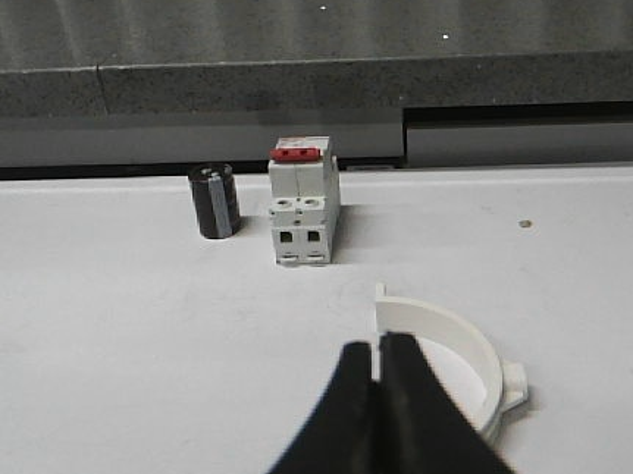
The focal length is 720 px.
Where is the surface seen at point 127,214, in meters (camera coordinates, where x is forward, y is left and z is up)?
(0.556, 0.141, 0.017)

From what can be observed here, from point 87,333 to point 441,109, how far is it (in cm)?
30.8

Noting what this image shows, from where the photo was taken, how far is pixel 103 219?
0.55 metres

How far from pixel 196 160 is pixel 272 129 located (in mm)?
71

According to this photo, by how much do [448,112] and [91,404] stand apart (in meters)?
0.34

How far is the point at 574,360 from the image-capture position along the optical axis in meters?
0.37

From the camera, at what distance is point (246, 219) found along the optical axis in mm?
533

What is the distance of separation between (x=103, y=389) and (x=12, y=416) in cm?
4.4

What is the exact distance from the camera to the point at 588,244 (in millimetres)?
463

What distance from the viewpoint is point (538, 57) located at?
499 millimetres

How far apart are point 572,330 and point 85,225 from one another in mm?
352

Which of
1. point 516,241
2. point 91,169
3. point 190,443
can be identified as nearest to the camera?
point 190,443

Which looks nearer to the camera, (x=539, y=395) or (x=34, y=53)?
(x=539, y=395)

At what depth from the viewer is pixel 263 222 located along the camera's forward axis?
52.8cm

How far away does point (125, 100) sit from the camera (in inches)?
21.93

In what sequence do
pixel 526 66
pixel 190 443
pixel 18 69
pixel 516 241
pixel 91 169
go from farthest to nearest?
pixel 91 169 → pixel 18 69 → pixel 526 66 → pixel 516 241 → pixel 190 443

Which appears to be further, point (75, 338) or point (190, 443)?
point (75, 338)

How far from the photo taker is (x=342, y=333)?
41.1cm

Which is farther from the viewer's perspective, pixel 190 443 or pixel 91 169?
pixel 91 169

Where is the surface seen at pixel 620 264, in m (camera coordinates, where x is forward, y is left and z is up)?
(0.439, -0.188, -0.017)

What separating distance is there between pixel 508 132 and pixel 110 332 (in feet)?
1.06

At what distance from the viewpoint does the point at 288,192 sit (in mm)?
462

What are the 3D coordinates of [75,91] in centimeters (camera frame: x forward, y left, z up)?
(56.0, 18.1, 11.0)
